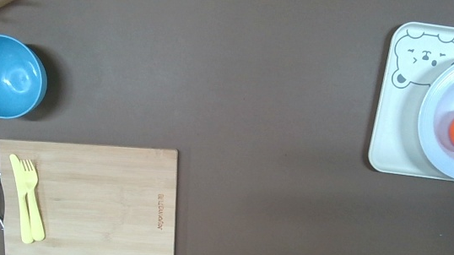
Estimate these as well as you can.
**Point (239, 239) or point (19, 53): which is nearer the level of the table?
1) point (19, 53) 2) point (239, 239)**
2)

